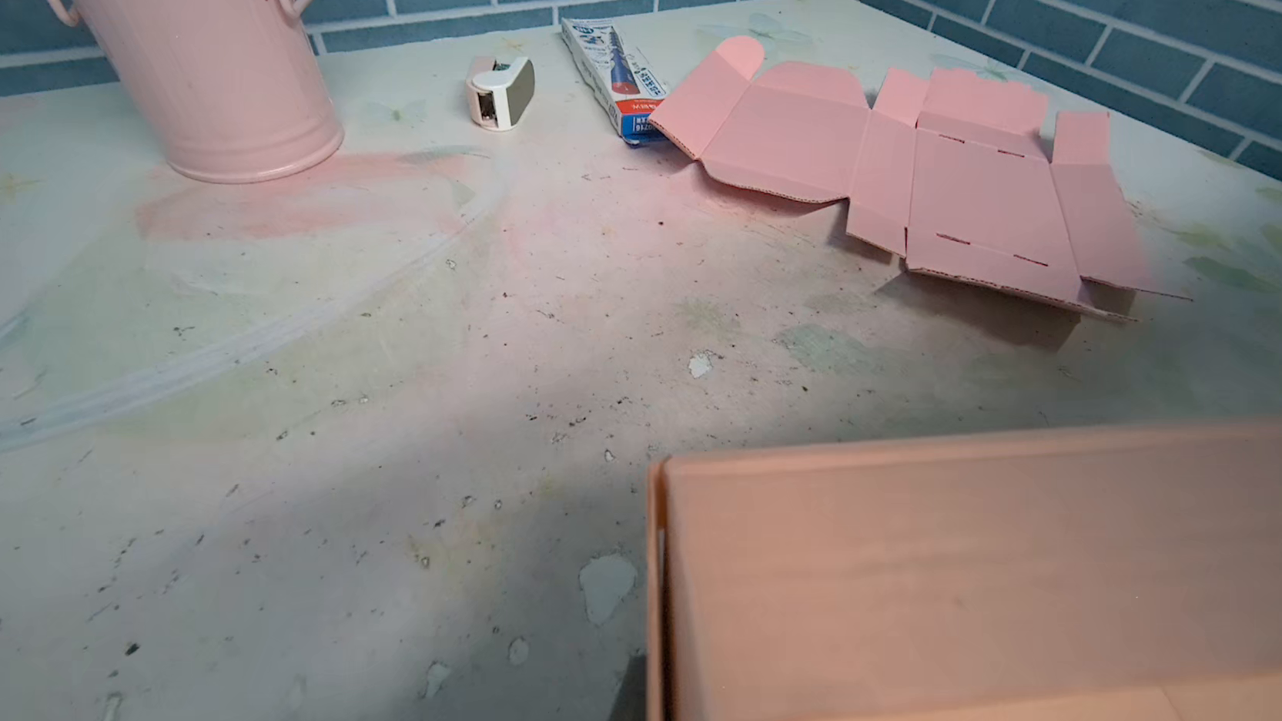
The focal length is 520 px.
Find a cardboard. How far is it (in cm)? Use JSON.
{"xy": [992, 216], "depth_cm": 34.4}
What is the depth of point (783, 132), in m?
0.38
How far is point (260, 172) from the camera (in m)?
0.30
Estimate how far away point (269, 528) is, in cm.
17.6
